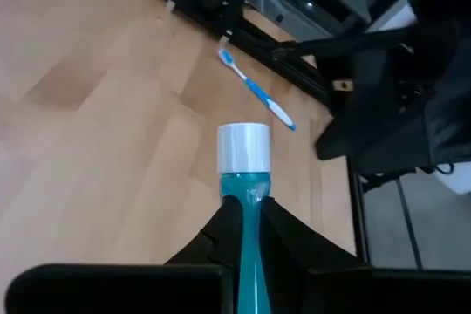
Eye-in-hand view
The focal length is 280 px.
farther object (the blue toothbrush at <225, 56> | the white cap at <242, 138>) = blue toothbrush
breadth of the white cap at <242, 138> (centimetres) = 2.0
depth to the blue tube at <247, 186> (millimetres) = 103
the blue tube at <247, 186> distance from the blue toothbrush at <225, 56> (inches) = 16.7
